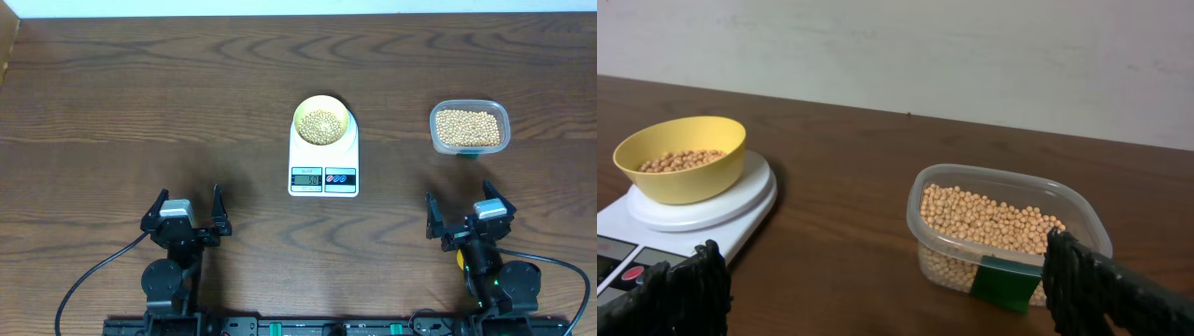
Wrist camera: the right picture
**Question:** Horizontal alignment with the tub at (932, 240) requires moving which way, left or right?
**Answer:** right

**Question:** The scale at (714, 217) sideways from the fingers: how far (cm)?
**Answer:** 15.6 to the left

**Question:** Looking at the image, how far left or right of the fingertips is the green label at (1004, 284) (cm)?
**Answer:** 9.9 to the right

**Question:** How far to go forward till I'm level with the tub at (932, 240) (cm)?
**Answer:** 12.5

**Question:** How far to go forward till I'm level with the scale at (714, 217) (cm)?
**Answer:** 17.6

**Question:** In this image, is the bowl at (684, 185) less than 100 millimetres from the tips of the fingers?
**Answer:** no

